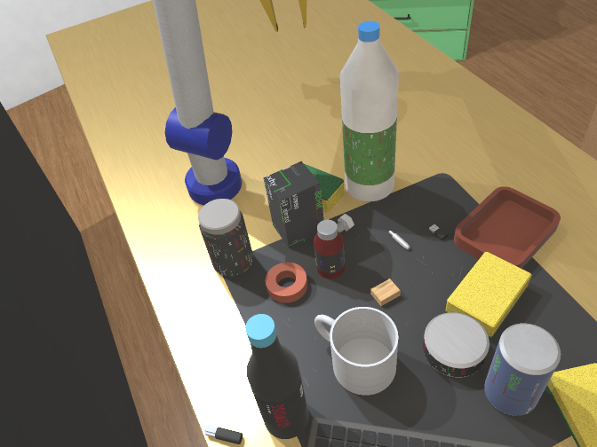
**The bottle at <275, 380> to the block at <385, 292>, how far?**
around 0.285 metres

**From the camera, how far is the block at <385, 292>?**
around 0.827 metres

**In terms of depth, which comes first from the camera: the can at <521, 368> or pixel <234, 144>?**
the can at <521, 368>

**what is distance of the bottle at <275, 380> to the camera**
around 0.598 metres

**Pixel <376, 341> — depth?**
around 0.785 metres

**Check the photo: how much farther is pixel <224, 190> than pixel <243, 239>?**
around 0.140 metres

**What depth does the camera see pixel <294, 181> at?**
around 0.858 metres

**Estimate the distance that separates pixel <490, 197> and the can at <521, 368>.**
around 0.375 metres

